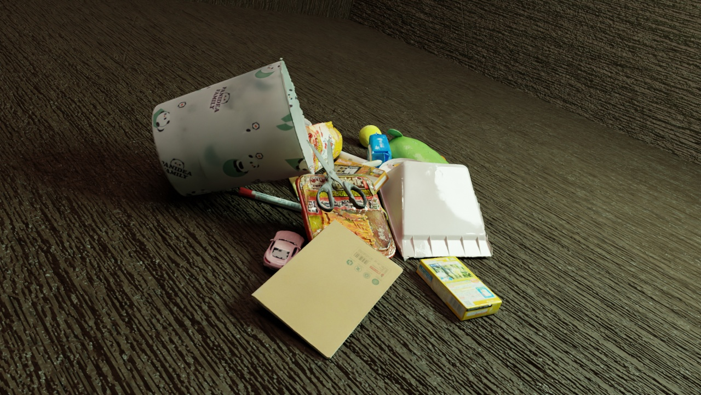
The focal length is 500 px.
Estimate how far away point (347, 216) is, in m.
0.885
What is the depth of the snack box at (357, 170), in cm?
109.7
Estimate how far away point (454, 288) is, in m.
0.896
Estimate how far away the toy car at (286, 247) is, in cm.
88.0
